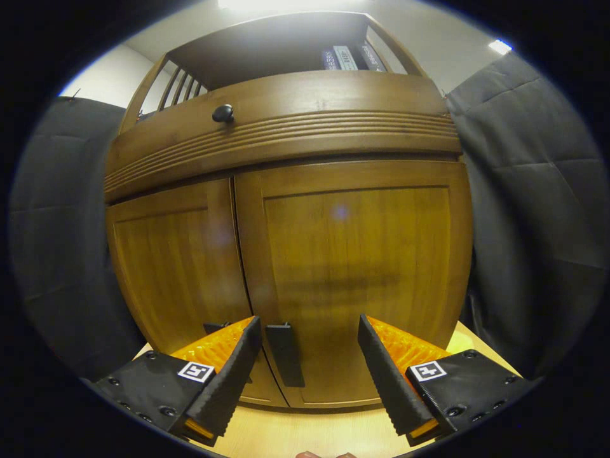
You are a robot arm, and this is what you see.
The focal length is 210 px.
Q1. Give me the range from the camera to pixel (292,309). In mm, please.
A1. That's 207 millimetres.

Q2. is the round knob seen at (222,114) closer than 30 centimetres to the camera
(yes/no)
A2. yes

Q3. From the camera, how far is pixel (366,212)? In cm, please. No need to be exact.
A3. The camera is 19 centimetres from pixel (366,212).

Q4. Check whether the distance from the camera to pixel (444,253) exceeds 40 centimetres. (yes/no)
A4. no

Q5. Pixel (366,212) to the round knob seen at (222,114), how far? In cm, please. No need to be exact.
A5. About 20 centimetres apart.

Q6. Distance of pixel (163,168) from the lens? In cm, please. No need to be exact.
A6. Looks like 21 centimetres.

